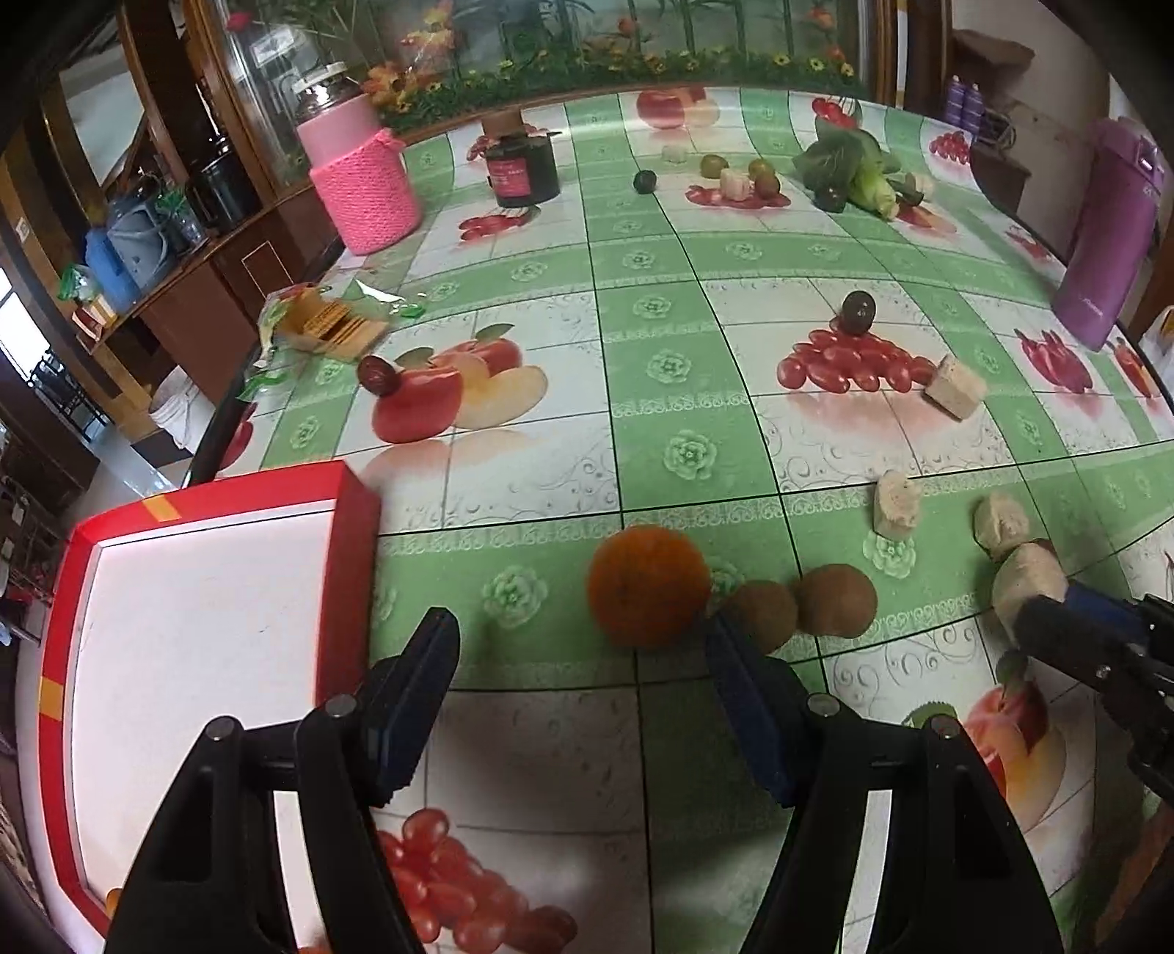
depth at the pink knit-covered jar: 27.5 cm
the orange at x=646, y=577 z distance from camera: 11.4 cm
the orange at x=646, y=577 width, estimated: 3.3 cm
